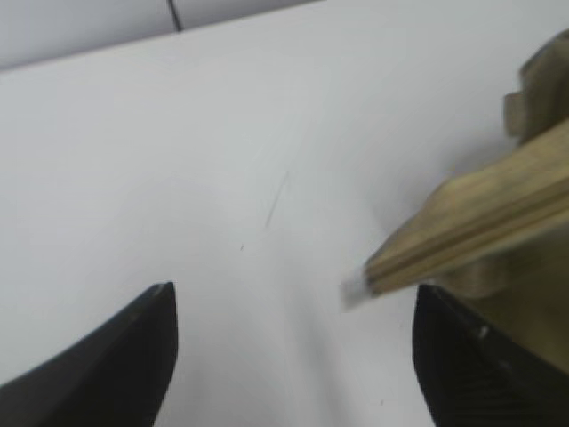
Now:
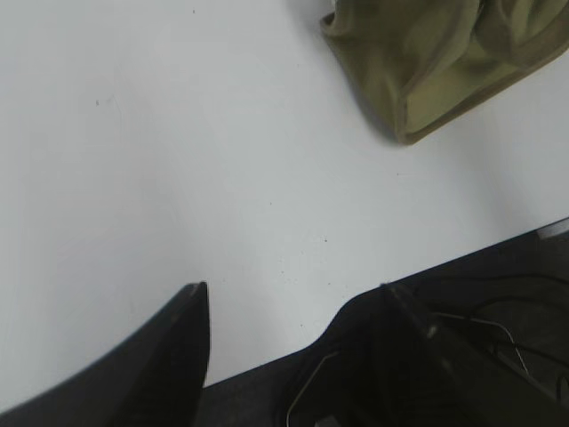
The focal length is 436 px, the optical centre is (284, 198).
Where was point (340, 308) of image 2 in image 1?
out of view
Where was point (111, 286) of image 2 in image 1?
out of view
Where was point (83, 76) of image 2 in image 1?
[87, 309]
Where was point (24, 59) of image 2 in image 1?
[11, 281]
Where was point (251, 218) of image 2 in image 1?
out of view
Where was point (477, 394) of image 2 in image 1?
on the gripper
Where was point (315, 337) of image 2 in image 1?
out of view
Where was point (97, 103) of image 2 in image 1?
hidden
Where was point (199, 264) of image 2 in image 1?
out of view
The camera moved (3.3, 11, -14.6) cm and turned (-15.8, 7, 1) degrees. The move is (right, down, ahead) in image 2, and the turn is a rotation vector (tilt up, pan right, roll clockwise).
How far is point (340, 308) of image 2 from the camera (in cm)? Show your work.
Same point in image 1: out of view, so can't triangulate
Depth by eye ≈ 37.4 cm
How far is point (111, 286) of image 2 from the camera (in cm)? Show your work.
Same point in image 1: out of view, so can't triangulate
Depth by eye ≈ 35.8 cm
